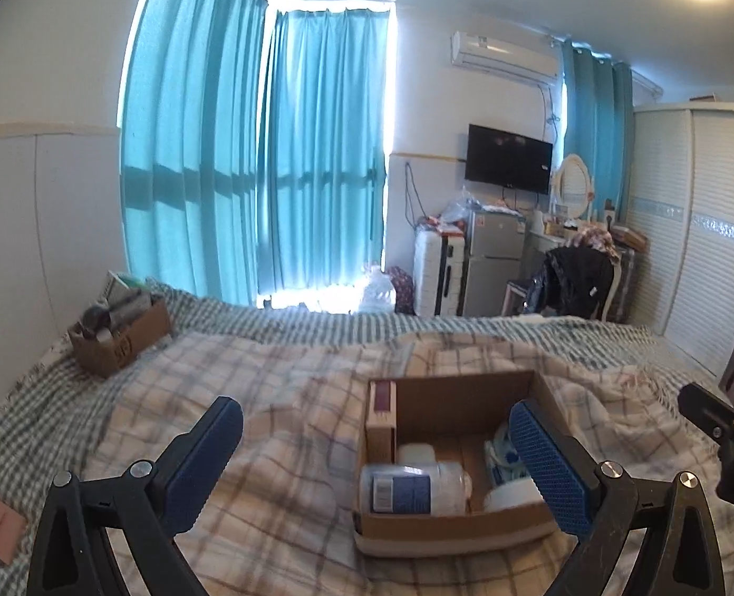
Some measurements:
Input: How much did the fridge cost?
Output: The photo can't show what the fridge cost, so I can't tell.
Input: What's the camera's distance to the surface at (615, 184)?
Output: 2.1 m.
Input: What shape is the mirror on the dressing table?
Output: Oval
Input: Looking at this photo, what's the depth of the plaid blanket located at (282, 500)?
Output: 0.3 m.
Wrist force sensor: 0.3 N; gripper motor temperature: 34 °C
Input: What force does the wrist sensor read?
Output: 0.3 N
Input: Between the point located at (415, 454) and the surface at (550, 374), how far is it?
Output: 0.3 m.
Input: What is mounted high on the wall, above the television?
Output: An air conditioner
